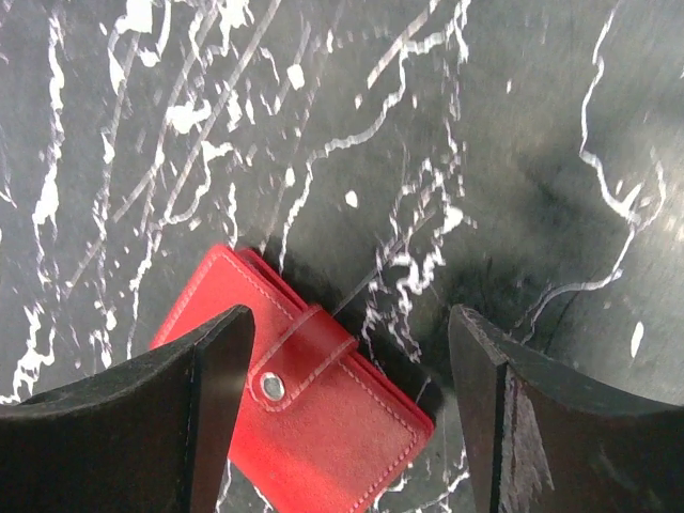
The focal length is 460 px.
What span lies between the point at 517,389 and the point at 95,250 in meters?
0.21

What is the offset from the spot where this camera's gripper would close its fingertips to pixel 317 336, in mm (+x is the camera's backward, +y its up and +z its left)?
(-13, -9, 10)

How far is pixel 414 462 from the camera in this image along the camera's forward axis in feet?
0.57

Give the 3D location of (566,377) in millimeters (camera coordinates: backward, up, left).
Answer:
(-82, -22, -41)

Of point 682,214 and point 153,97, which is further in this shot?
point 153,97

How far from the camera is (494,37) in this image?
13.7 centimetres

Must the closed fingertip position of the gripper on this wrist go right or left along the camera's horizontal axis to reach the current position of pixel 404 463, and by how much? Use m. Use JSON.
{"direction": "right", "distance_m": 0.019}

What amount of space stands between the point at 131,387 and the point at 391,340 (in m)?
0.10

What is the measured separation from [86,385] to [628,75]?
151 millimetres

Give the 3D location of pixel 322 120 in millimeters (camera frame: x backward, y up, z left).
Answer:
(-167, 49, 7)

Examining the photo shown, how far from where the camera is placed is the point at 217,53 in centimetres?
18.2

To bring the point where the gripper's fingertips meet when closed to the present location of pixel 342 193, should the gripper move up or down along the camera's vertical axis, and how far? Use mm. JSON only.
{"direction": "up", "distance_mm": 42}

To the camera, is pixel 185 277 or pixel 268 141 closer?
pixel 268 141

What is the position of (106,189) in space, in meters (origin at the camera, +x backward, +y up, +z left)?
(-0.222, 0.031, 0.109)

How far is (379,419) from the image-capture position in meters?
0.15

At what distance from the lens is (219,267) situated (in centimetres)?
17.6

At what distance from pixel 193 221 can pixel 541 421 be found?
6.57 inches

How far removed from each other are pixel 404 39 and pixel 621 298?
0.11m

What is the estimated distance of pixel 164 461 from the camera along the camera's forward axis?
86 millimetres

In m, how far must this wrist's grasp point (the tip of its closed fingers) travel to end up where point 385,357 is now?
0.03

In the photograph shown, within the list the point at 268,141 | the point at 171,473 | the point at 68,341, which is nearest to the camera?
the point at 171,473

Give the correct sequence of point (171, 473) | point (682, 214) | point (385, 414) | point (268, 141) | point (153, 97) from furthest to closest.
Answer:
point (153, 97) → point (268, 141) → point (385, 414) → point (682, 214) → point (171, 473)

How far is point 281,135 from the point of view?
17.5 centimetres

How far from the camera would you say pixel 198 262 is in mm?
204

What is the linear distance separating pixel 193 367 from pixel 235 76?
12.2 centimetres

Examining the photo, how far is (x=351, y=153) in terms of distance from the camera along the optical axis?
16.4cm

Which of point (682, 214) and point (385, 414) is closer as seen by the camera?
point (682, 214)
